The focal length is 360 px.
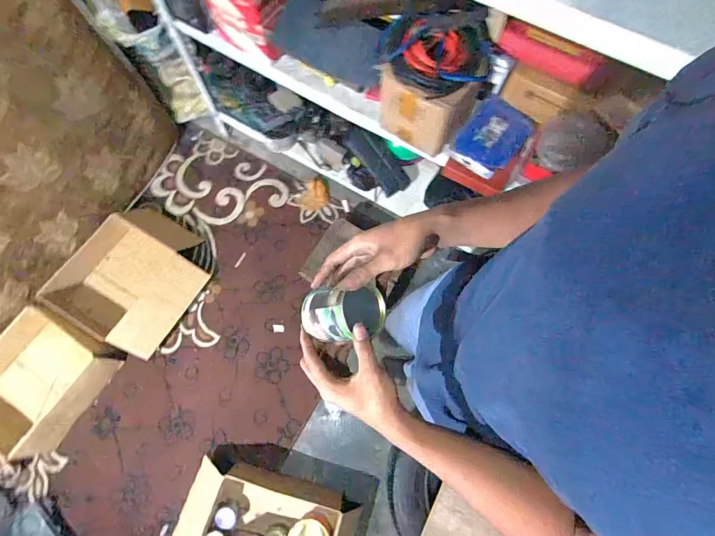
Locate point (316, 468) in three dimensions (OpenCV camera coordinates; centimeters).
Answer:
(-15.3, 74.4, 132.5)

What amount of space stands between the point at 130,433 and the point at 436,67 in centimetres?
161.3

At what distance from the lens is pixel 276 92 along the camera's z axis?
1336 millimetres

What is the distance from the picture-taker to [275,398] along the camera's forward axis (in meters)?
1.422

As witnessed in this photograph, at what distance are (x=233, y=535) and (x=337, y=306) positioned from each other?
49.22 inches

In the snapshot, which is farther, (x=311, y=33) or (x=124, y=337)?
(x=124, y=337)

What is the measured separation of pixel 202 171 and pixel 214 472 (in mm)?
1279

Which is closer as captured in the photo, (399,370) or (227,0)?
(227,0)

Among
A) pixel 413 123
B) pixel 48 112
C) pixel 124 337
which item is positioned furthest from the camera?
pixel 124 337

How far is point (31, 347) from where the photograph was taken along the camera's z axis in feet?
4.499

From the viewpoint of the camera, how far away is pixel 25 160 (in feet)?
3.823

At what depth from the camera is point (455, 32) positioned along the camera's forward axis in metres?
0.864

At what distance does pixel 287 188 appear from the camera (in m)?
1.669

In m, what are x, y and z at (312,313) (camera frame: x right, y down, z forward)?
(-0.054, 0.055, 0.433)

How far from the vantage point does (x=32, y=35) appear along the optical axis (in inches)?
41.42

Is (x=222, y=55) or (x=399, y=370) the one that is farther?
(x=399, y=370)

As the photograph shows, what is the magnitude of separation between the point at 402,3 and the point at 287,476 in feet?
4.949

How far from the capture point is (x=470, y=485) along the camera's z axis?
390 millimetres

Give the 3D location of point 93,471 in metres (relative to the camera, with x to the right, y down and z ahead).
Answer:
(-0.969, 0.746, 1.310)

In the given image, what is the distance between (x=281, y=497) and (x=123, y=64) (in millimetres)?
1669

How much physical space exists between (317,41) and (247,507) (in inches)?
60.29

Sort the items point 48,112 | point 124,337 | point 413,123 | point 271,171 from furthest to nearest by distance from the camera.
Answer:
point 271,171 > point 124,337 > point 48,112 > point 413,123

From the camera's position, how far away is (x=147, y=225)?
151.7 cm
